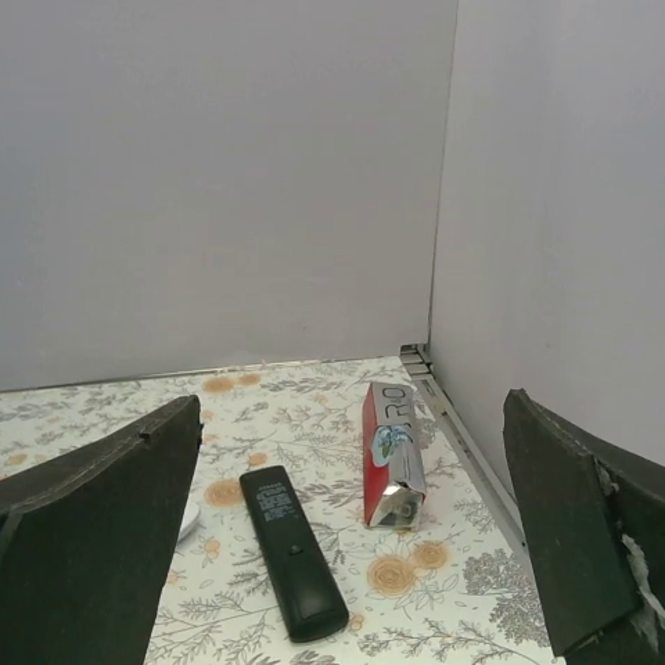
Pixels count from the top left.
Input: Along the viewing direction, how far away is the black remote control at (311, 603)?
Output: 39.8 cm.
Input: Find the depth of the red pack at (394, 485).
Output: I'd say 47.8 cm.
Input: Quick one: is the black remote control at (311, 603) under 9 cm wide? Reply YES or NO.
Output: YES
